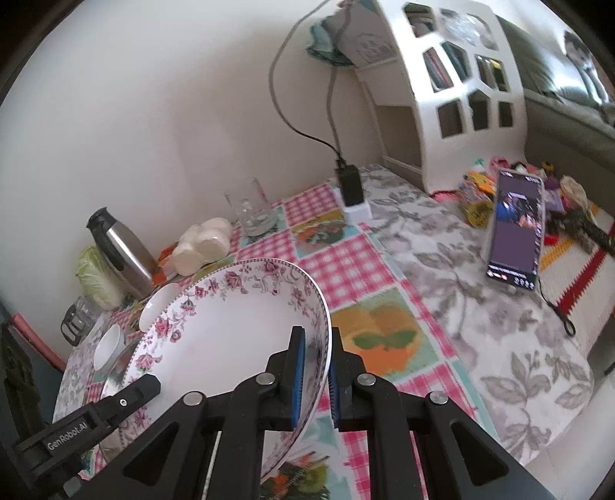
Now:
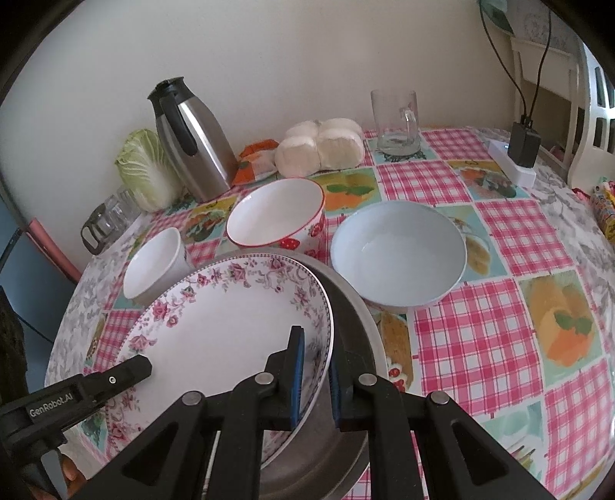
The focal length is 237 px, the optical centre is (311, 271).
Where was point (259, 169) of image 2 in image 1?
[168, 271]
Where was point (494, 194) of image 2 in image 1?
[319, 246]
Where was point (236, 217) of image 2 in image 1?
[145, 314]
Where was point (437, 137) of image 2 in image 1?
[295, 203]
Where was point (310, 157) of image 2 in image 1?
[192, 258]
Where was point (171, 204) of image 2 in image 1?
[122, 303]
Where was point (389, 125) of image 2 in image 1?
[243, 214]
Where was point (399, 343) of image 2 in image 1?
hidden
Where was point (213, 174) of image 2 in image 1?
[142, 277]
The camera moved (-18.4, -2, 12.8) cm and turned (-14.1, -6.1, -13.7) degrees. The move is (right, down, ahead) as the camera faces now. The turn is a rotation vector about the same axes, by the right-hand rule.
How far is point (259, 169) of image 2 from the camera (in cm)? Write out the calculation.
Same point in image 1: (168, 271)
Lens distortion: too large to triangulate
Estimated depth ≈ 39.6 cm
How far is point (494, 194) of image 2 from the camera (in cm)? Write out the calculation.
Same point in image 1: (319, 246)
Lens distortion: too large to triangulate
Estimated depth ≈ 25.0 cm
